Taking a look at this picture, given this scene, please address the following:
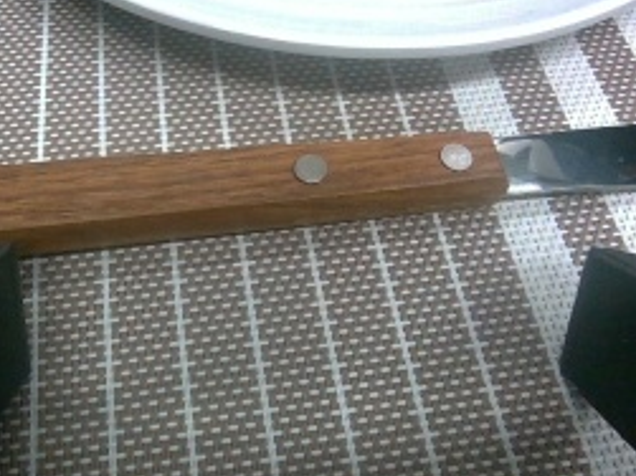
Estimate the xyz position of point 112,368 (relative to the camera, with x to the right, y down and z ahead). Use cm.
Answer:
(-3.5, 2.3, 9.1)

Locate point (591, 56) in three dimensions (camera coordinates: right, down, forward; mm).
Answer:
(62, -41, 135)

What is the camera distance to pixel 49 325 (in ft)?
0.302

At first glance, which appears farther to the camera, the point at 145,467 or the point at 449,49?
the point at 449,49

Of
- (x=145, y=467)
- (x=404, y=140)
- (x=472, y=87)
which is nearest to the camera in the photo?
(x=145, y=467)

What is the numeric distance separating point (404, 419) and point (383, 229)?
35 mm

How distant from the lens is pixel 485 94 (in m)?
0.127

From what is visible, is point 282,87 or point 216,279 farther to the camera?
point 282,87

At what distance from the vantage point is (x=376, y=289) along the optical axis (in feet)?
0.338

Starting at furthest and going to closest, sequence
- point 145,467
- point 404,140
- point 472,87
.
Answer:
point 472,87 → point 404,140 → point 145,467

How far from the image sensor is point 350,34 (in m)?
0.108

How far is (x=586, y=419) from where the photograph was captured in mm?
98

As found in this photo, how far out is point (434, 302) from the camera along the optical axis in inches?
4.07

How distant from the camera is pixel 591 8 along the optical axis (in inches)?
4.57

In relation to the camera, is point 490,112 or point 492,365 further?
point 490,112

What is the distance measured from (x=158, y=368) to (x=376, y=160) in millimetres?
54

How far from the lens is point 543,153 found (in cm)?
11.7

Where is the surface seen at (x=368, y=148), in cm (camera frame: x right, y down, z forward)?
(0.9, -1.6, 10.4)

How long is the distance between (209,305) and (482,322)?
0.161 feet

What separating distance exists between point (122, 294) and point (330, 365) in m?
0.039

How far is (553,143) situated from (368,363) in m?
0.060

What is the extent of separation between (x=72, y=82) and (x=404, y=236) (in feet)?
0.257

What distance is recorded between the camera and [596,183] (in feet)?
0.379
